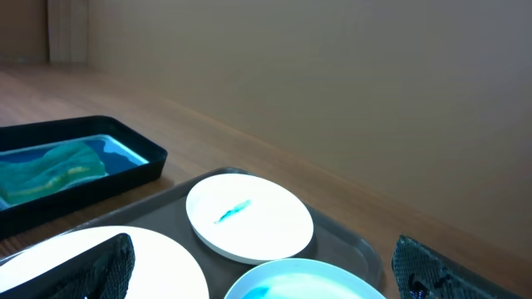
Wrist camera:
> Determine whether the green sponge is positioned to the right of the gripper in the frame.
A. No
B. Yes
A. No
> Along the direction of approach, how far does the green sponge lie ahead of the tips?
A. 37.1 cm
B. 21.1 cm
B. 21.1 cm
